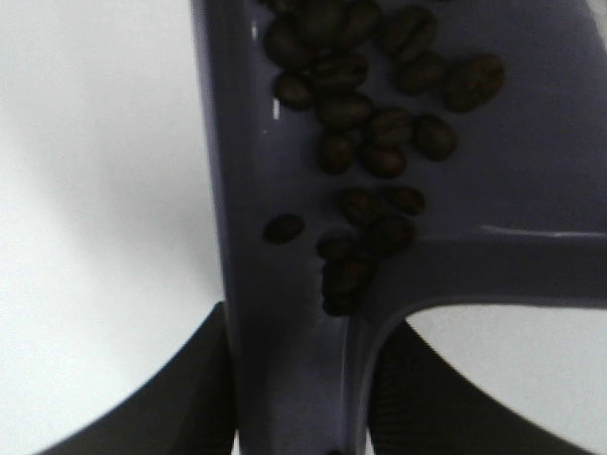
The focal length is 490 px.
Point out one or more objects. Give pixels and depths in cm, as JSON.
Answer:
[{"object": "coffee beans", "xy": [372, 121], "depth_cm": 11.1}]

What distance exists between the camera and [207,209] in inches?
5.51

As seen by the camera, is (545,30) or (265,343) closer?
(545,30)

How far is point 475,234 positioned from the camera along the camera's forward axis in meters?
0.123

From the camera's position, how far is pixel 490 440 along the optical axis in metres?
0.066

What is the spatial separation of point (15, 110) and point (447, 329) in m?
0.138

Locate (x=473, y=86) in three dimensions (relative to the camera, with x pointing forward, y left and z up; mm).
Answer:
(105, -37, 30)

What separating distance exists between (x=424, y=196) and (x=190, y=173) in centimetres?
6.3

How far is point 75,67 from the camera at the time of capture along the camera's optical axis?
127 mm

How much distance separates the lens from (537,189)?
0.117 metres

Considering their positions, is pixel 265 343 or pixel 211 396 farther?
pixel 265 343

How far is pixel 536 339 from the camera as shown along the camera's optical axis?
0.470 feet

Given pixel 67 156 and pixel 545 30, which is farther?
pixel 67 156

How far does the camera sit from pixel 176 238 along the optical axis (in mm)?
147

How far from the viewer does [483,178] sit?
0.117 meters

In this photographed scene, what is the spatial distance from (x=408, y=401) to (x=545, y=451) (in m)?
0.024

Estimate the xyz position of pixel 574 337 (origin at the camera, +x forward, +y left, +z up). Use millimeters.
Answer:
(141, -76, -31)

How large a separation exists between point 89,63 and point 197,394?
9.1 cm
